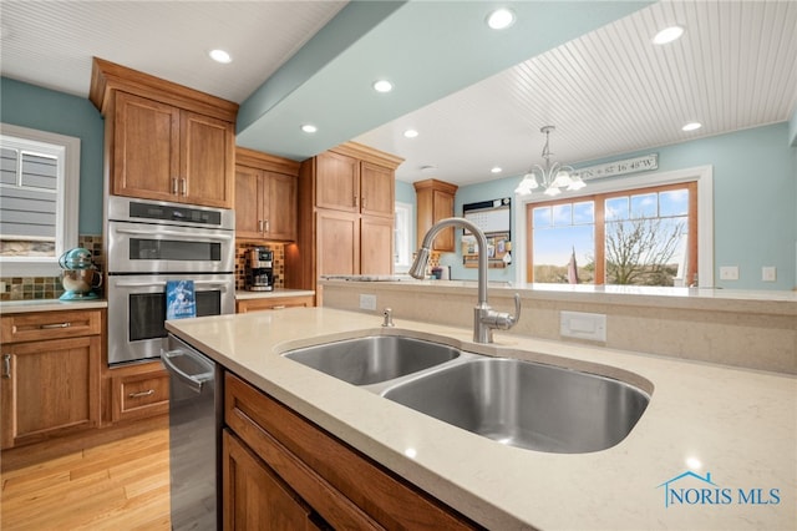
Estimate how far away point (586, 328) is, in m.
1.026
